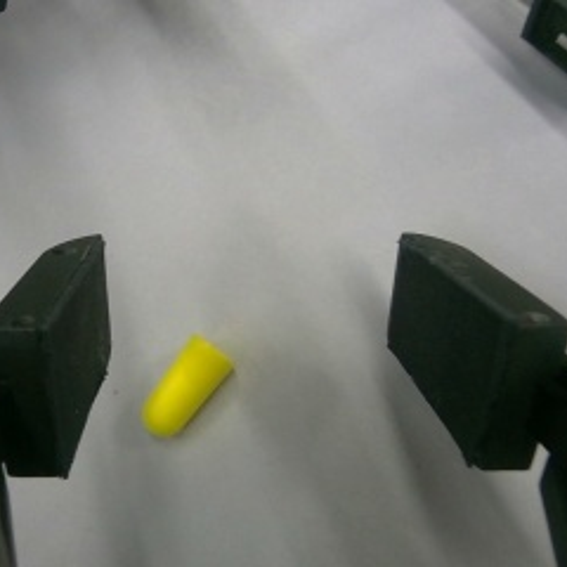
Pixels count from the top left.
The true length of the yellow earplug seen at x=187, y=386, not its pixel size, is 2.4 centimeters.
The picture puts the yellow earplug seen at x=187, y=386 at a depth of 11.5 centimeters.
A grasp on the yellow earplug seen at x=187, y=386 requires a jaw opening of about 1.1 centimeters.
